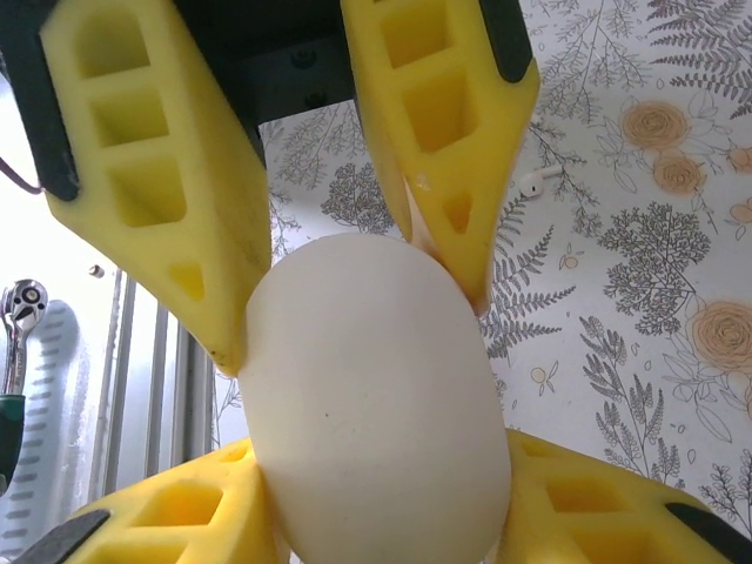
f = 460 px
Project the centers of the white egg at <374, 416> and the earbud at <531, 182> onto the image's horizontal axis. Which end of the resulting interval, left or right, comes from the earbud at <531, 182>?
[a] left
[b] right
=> [b]
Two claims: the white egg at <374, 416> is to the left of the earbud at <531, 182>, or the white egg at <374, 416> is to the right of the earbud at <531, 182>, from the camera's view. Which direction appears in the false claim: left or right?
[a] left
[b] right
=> [b]
